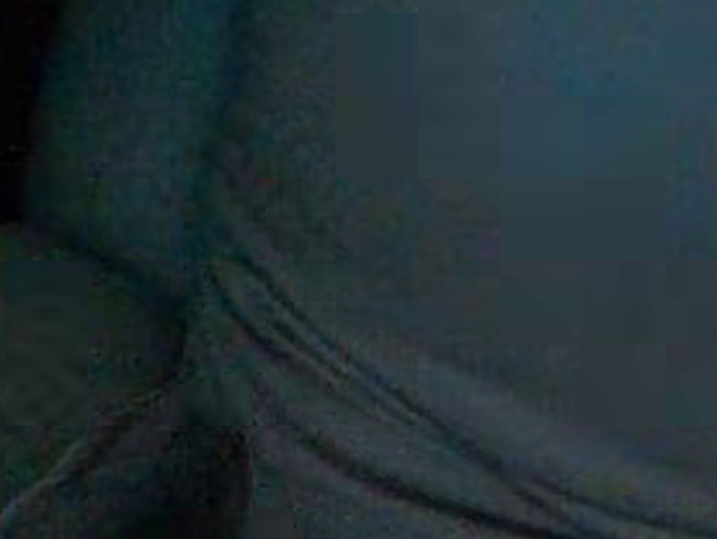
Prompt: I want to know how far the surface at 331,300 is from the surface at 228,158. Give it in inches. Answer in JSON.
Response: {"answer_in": 4.1}

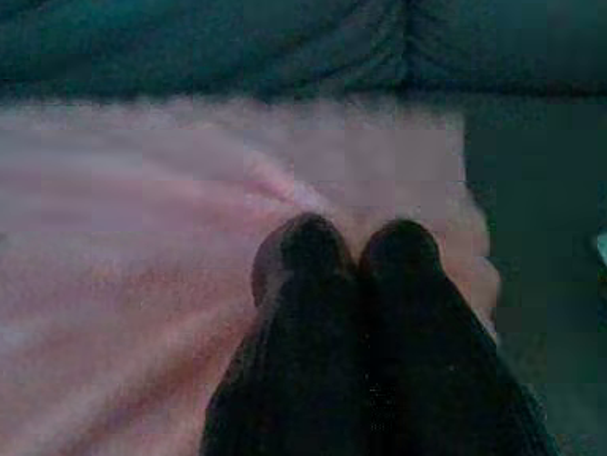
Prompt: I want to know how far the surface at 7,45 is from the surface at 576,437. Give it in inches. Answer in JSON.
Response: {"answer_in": 15.8}

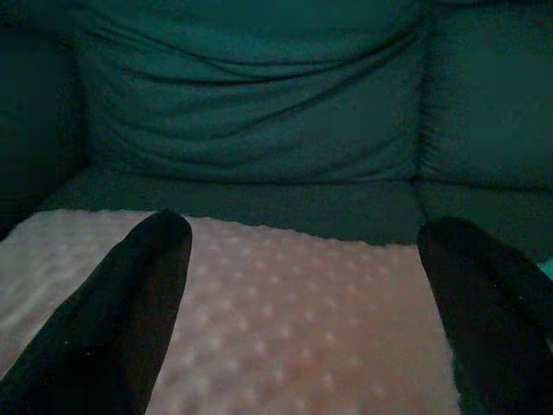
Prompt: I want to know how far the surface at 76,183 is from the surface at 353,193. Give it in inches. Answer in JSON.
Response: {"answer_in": 15.3}

